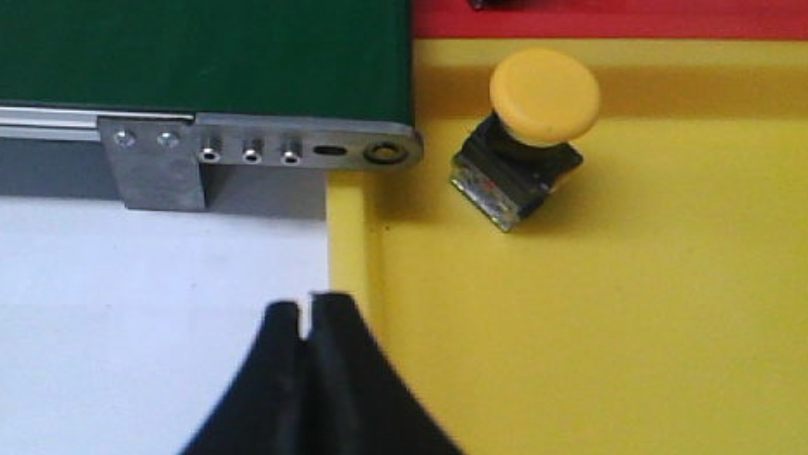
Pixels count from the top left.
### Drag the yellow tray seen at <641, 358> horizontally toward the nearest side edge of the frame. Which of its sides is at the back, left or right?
Left

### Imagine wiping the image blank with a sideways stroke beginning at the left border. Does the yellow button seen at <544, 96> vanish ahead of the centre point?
No

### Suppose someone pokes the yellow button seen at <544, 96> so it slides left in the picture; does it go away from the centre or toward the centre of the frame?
Toward the centre

